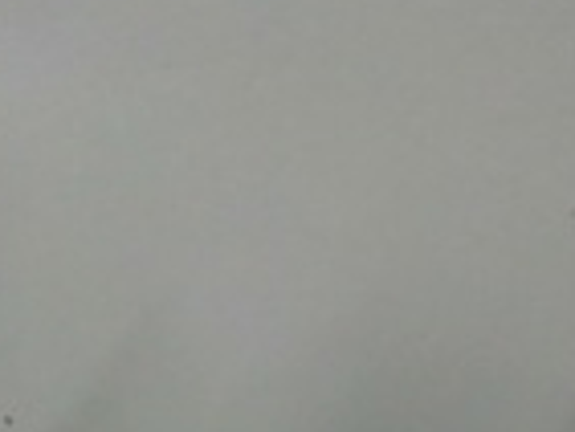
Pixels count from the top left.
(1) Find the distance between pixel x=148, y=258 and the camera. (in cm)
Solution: 18.3 centimeters
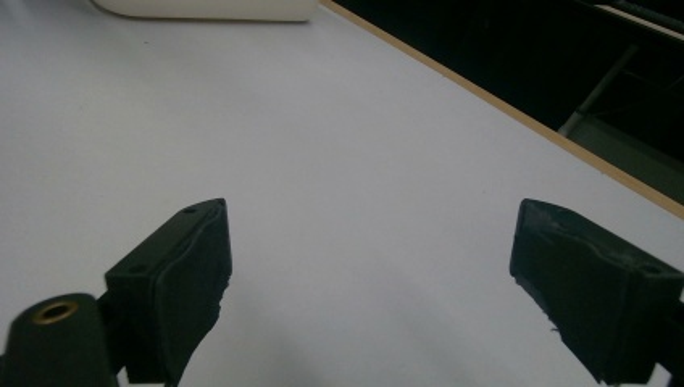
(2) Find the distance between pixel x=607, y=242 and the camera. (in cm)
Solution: 6.9 centimeters
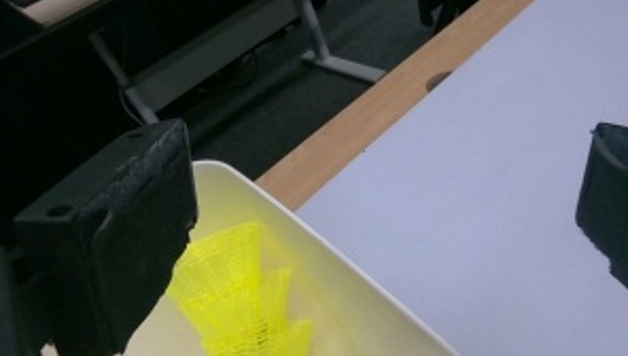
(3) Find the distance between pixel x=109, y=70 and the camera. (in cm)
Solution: 150.2 centimeters
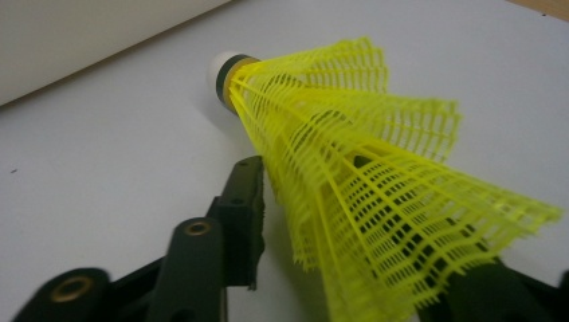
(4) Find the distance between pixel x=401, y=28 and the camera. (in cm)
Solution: 18.8 centimeters
